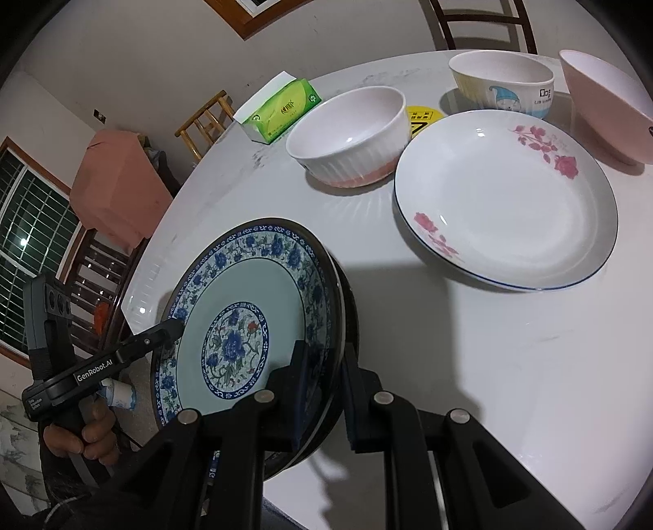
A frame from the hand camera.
Question: In this picture, how far from the camera is the rose-printed plate seen at (506, 211)?
Answer: Roughly 13.9 centimetres.

Question: what is the distance from camera to the point at (511, 139) minus the distance to the point at (493, 384)
Answer: Roughly 3.7 centimetres.

Question: How far is the point at (194, 444) from where the picture was taken?
Answer: Roughly 5.5 centimetres.

